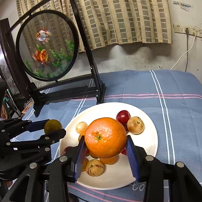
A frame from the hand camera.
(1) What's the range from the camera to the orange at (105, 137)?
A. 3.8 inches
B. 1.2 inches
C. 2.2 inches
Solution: A. 3.8 inches
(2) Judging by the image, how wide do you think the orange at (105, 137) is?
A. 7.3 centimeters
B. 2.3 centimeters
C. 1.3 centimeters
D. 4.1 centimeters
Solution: D. 4.1 centimeters
